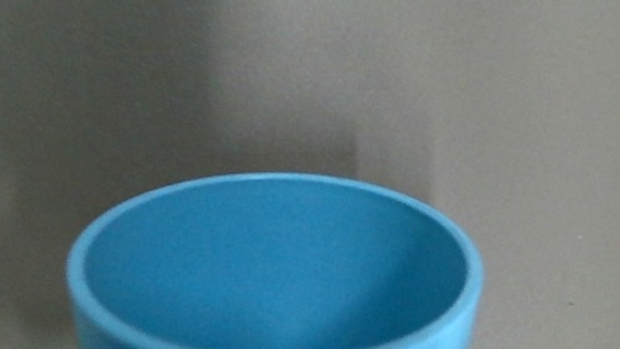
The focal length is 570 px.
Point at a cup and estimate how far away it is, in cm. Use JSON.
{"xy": [276, 321], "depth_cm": 14.6}
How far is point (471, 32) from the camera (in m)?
0.17
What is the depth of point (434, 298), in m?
0.13
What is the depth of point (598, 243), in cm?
18.0
